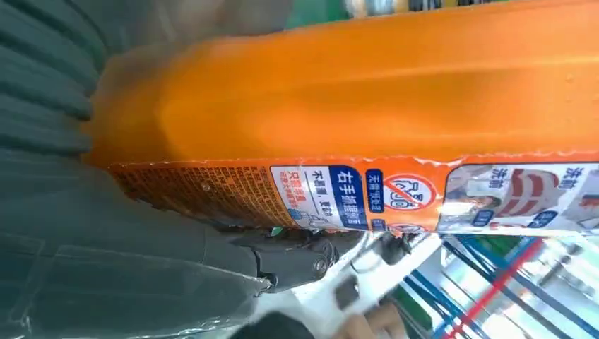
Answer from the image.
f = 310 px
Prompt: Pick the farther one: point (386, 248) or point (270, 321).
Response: point (386, 248)

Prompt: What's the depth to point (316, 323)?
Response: about 889mm

